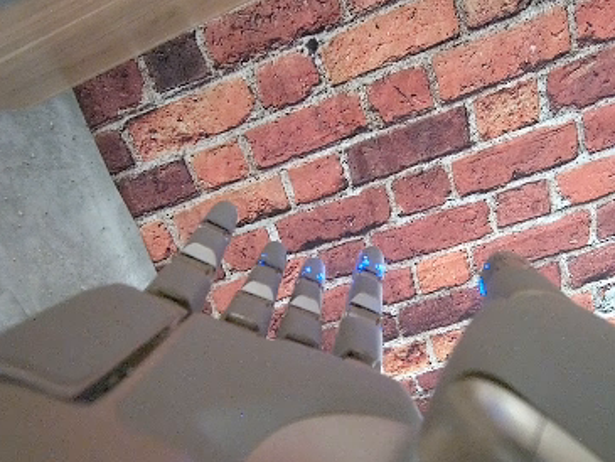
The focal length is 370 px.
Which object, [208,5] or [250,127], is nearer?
[208,5]

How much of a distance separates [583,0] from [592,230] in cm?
30.2

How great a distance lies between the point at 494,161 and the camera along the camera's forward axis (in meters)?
0.544

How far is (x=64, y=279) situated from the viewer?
55.8 centimetres

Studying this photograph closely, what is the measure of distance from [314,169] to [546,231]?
37.9 centimetres

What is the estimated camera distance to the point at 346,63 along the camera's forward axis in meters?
0.530

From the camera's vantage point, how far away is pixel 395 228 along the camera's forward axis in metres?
0.593

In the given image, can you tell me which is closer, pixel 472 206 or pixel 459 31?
pixel 459 31

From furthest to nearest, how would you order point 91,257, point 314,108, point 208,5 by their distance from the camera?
1. point 91,257
2. point 314,108
3. point 208,5

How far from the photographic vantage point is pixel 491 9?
0.489m

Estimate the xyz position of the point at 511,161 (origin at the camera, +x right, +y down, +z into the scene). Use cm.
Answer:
(30.4, -9.5, 54.1)

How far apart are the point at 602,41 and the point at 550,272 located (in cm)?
31.5

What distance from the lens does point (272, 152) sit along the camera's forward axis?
0.576 m

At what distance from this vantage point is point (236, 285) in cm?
65.1

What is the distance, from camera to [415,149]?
0.552m

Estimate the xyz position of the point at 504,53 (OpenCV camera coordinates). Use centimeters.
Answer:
(26.8, -22.1, 50.1)

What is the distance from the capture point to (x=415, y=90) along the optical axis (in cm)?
52.8

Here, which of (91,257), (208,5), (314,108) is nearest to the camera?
(208,5)

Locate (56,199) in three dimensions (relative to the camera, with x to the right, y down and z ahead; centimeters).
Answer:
(-37.3, -4.1, 59.1)

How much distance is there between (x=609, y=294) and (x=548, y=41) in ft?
1.311

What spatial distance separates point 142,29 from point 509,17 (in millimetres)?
460

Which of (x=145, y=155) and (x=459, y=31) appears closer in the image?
(x=459, y=31)

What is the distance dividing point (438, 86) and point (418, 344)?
40.2 cm
